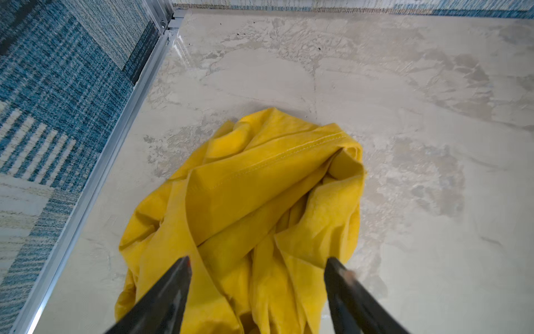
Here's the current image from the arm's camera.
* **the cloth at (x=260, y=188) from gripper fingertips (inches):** 2.5
